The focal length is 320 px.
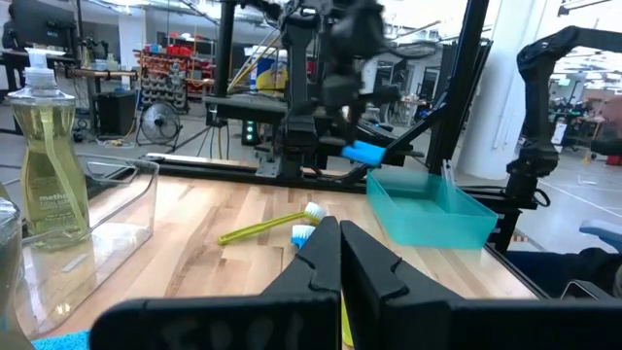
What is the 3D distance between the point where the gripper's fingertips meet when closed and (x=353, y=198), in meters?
0.59

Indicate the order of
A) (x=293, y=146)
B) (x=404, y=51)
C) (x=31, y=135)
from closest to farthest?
(x=31, y=135) < (x=404, y=51) < (x=293, y=146)

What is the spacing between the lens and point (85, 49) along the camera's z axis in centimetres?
331.9

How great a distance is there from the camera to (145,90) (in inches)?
141.95

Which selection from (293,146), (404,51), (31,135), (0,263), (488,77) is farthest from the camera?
(488,77)

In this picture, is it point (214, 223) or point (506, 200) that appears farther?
point (506, 200)

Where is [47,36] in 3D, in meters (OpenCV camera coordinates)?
(-2.577, -1.359, 3.008)

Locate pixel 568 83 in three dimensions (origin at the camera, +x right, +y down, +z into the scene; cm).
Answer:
(319.3, -118.1, 390.4)

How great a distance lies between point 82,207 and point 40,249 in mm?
61

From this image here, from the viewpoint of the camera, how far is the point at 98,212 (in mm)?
473

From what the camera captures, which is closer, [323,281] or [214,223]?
[323,281]

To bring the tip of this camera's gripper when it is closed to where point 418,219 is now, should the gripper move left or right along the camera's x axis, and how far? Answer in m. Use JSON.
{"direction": "right", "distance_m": 0.167}

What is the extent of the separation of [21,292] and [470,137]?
4.03 metres

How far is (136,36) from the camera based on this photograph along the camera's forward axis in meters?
3.85

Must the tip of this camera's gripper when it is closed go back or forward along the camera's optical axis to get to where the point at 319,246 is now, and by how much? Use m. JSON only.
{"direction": "back", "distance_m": 0.028}

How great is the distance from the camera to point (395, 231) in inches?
21.85

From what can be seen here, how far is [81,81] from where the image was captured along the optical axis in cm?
329.3

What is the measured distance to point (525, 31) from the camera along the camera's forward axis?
10.523 feet

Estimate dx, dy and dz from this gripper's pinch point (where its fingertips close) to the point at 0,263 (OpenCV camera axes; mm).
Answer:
(-124, 13, 4)

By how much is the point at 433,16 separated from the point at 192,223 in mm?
4162

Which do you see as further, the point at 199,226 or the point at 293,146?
the point at 293,146

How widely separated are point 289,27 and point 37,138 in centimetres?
45.9

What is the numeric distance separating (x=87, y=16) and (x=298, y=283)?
15.068 ft

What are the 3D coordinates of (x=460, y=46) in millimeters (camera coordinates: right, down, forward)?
(327, -292, 696)

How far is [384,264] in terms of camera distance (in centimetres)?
7.2

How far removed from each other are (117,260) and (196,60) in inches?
154.94

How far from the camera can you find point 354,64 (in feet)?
1.66
